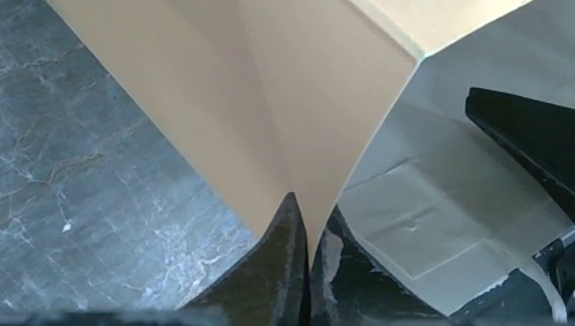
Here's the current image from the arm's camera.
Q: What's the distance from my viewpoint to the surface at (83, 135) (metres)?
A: About 0.315m from the camera.
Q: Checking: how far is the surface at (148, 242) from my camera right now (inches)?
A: The camera is 13.3in from the surface at (148, 242).
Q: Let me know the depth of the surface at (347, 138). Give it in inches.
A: Roughly 4.0in from the viewpoint.
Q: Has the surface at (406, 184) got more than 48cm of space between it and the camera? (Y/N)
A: N
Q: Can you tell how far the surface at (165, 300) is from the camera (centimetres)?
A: It's 34.4cm away.
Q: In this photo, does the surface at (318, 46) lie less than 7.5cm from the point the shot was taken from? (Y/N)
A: N
